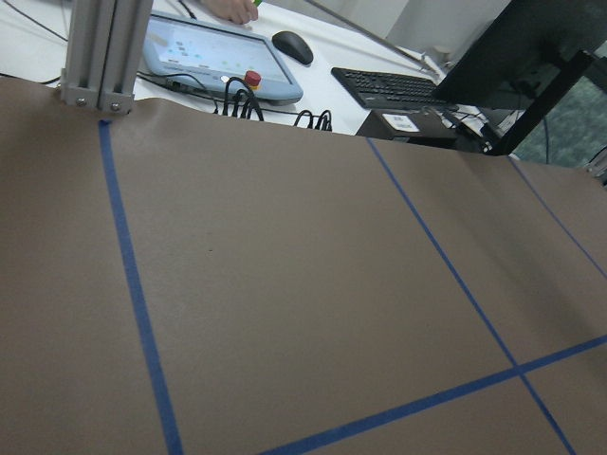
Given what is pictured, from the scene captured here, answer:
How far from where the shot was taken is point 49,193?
0.37m

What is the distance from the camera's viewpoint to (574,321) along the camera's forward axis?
63.5 cm

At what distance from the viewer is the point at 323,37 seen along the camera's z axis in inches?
47.69

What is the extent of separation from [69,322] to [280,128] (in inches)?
15.01

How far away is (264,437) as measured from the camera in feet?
1.07

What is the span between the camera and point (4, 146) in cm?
38.3

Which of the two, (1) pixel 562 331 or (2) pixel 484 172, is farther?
(2) pixel 484 172

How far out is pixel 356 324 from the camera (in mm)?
439

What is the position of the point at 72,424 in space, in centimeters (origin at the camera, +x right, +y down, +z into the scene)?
(-14.5, 12.3, 27.6)

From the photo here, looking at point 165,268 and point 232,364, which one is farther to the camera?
point 165,268

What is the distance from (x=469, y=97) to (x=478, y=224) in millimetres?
379

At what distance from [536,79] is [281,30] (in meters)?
0.62

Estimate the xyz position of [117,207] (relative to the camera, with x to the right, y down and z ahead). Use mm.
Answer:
(-168, -20, 397)

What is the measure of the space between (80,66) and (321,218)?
11.55 inches

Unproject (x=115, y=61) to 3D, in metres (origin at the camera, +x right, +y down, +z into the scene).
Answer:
(-0.183, -0.164, 0.429)

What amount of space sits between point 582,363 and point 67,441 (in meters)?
0.60

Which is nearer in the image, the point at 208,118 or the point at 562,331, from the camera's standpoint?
the point at 208,118

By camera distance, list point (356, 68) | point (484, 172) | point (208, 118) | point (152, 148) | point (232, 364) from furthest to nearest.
point (356, 68) → point (484, 172) → point (208, 118) → point (152, 148) → point (232, 364)

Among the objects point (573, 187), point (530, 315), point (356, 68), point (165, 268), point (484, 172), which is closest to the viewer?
point (165, 268)

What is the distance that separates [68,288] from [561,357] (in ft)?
1.87

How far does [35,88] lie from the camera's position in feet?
1.45

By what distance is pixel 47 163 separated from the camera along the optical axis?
0.39 m

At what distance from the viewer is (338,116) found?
3.084ft
